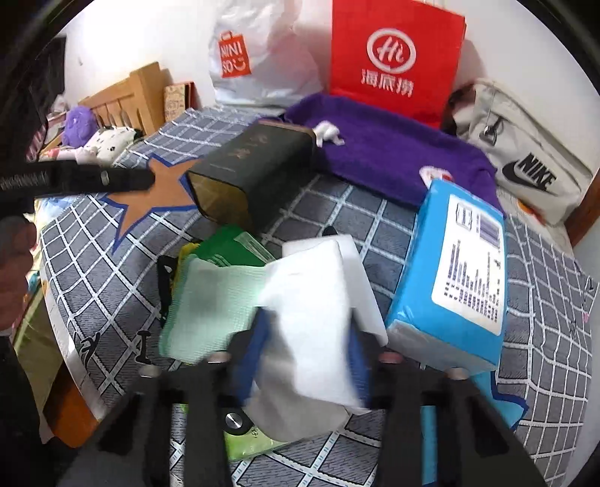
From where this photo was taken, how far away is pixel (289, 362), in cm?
Roughly 10 centimetres
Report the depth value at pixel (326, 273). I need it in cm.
Roughly 11 centimetres
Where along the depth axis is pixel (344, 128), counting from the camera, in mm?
Roughly 342 millimetres
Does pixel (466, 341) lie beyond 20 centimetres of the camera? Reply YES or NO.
NO
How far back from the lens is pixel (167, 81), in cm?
Roughly 59 centimetres
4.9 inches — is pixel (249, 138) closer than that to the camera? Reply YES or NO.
NO
